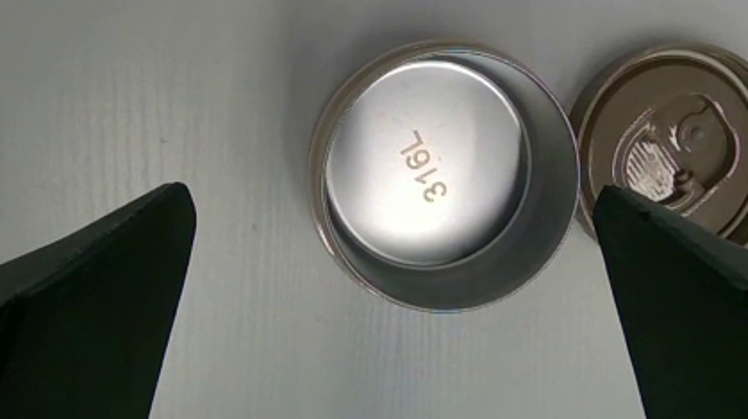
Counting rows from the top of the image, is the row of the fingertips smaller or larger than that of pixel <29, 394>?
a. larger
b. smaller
b
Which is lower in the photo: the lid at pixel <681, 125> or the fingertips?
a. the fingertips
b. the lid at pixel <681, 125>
a
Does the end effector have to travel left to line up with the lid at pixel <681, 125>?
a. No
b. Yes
a
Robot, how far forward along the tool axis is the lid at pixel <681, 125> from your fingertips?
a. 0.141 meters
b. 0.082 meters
a
